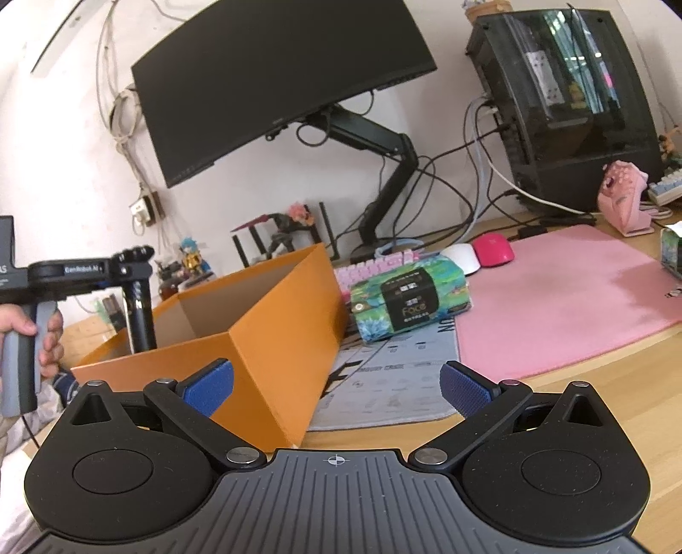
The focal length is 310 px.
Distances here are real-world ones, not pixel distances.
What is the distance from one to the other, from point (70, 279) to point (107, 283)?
4.5 cm

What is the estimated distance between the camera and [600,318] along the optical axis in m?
0.223

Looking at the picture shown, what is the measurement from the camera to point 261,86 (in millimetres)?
488

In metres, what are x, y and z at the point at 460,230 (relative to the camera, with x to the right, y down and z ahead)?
(0.281, -0.125, 0.682)

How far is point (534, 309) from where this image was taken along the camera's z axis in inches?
11.44

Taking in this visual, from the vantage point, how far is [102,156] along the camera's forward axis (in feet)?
3.018

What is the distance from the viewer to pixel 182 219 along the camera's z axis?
0.930 metres

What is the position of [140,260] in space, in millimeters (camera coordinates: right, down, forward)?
(-200, -26, 281)

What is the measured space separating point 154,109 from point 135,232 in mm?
543

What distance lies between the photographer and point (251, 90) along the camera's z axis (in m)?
0.494

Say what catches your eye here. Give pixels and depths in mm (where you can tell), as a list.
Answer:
- shaver [140, 307]: 282 mm
- orange box [273, 333]: 248 mm
- green tissue pack [409, 294]: 335 mm
- PC case [563, 107]: 428 mm
- pink mat [567, 290]: 292 mm
- pink keyboard [375, 264]

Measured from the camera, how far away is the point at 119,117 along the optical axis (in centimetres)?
83.4

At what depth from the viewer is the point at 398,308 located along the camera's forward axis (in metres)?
0.339

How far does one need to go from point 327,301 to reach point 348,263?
1.345 feet

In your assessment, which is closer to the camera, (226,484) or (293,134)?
(226,484)

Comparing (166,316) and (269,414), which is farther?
(166,316)

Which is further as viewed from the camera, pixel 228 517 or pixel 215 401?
pixel 215 401

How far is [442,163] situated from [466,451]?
74.2 centimetres
